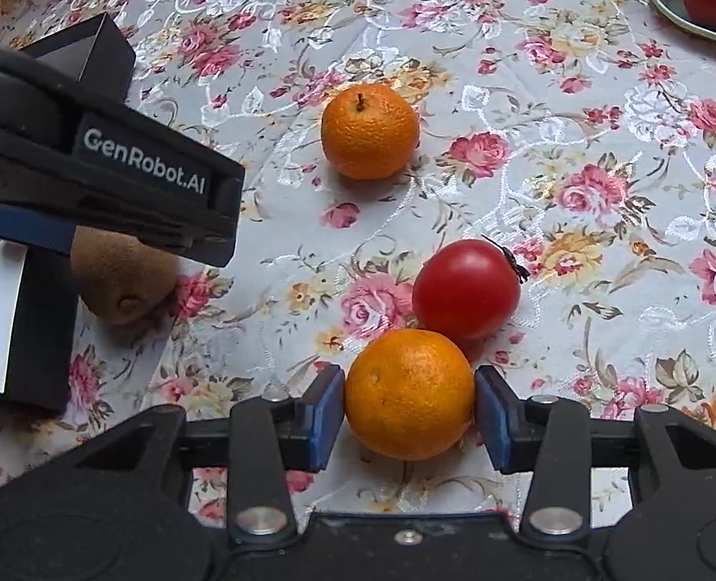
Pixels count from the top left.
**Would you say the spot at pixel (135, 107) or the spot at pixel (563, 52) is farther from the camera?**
the spot at pixel (135, 107)

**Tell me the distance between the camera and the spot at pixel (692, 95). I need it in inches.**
7.6 in

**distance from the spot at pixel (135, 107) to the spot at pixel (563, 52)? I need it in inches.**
9.4 in

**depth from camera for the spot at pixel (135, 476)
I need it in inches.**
2.6 in

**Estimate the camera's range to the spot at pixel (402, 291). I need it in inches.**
7.6 in

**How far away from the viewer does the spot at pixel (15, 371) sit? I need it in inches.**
6.9 in

